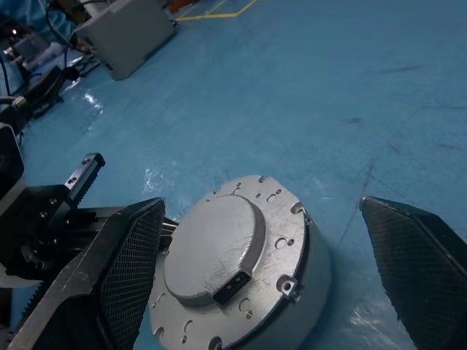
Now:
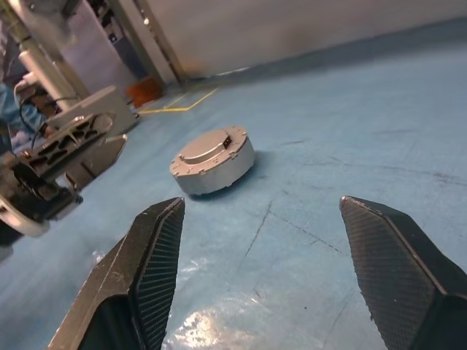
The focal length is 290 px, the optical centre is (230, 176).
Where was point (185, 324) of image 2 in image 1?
hidden
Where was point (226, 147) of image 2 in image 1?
moved
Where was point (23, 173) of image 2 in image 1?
moved
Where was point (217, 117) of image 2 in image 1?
[277, 27]
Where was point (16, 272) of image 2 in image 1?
hidden
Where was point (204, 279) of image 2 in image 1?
hidden
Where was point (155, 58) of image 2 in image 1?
out of view
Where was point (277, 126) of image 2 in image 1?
[371, 43]
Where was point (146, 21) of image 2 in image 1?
out of view
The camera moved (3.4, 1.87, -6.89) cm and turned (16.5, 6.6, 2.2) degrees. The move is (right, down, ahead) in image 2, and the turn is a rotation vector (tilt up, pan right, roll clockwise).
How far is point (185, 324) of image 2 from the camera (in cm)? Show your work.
Same point in image 1: hidden, so can't triangulate
Depth by eye ≈ 19.3 cm
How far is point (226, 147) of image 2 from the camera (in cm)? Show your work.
Same point in image 1: it moved, so can't triangulate
Depth by eye ≈ 29.6 cm
